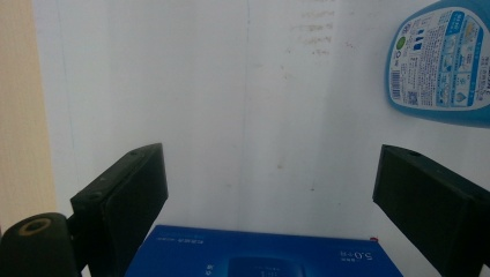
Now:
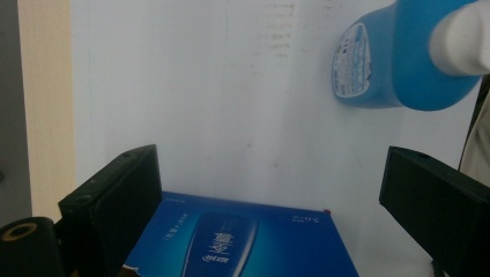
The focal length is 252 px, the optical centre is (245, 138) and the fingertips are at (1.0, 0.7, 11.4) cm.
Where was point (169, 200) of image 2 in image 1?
[183, 241]
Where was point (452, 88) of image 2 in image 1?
out of view
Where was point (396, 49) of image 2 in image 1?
out of view
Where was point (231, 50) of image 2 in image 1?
[255, 46]
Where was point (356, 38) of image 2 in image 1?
[449, 30]
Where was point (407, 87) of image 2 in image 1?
out of view
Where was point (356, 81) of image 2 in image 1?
[451, 91]
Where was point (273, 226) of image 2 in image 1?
[319, 269]
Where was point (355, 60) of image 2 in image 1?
[448, 61]
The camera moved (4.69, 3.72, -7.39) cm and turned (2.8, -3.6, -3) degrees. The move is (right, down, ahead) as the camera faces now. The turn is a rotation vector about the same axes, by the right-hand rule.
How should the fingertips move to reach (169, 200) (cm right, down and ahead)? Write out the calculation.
Same point in image 1: (183, 241)
Lens distortion: small
With the camera's turn undone = (183, 241) rotated by (-2.8, 3.6, 3) degrees = (193, 251)
Shift in y = 251 - 200 = 51 px
Pixels from centre = 251 - 138 = 113 px
Depth = (focal length * move down - pixels from centre * move ahead) / shift = (252 * 3.72 - 113 * (-7.39)) / 51 = (937.44 - (-835.07)) / 51 = 1772.51 / 51 = 34.8 cm
Right of the camera = (x - centre x) * depth / focal length = (169 - 245) * 34.8 / 252 = -10.5 cm
Down from the camera = (y - centre y) * depth / focal length = (200 - 138) * 34.8 / 252 = 8.6 cm
From the fingertips = (right, down, depth) - fingertips = (-10.5, 8.6, 34.8) - (1.0, 0.7, 11.4) = (-11.5, 7.9, 23.4) cm
Would closing now pinch that exact spot? no
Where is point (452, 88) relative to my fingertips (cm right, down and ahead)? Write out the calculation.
Same point in image 1: out of view, so can't triangulate
Depth by eye ≈ 15.2 cm
Right of the camera ≈ 12.7 cm
Down from the camera ≈ -3.1 cm
From the fingertips = (right, down, depth) - fingertips = (12.7, -3.1, 15.2) - (1.0, 0.7, 11.4) = (11.7, -3.8, 3.8) cm
Would closing now pinch that exact spot? no
